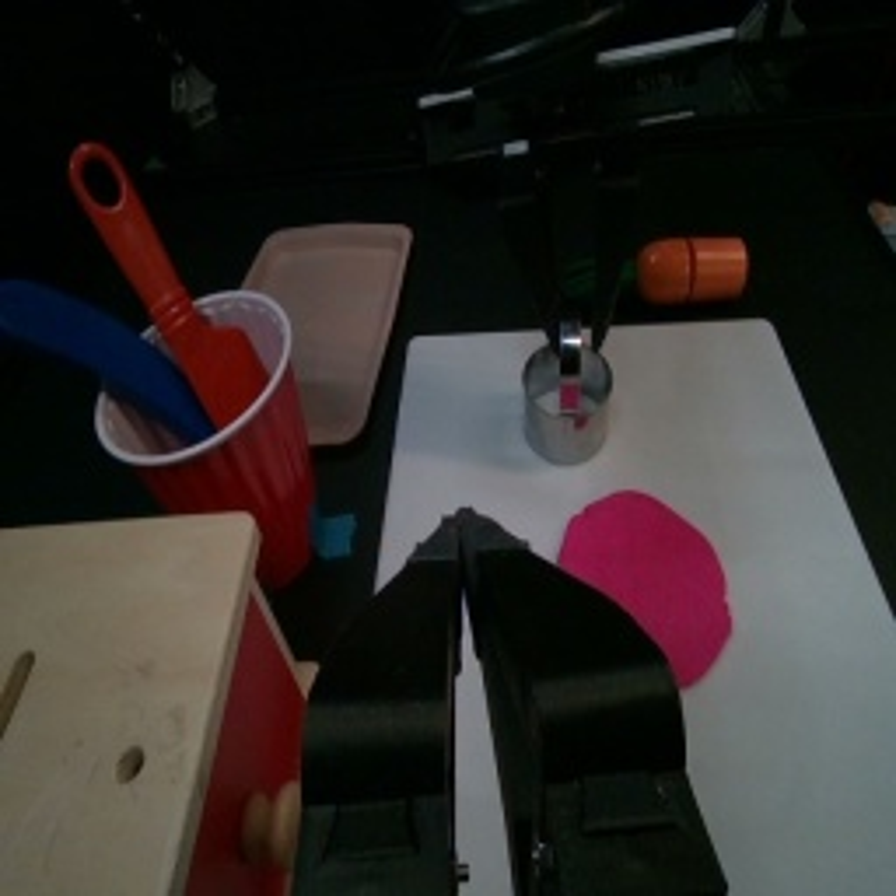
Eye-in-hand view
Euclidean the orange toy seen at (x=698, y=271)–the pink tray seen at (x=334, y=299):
27.6 centimetres
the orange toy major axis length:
7.2 centimetres
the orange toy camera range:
36.7 centimetres
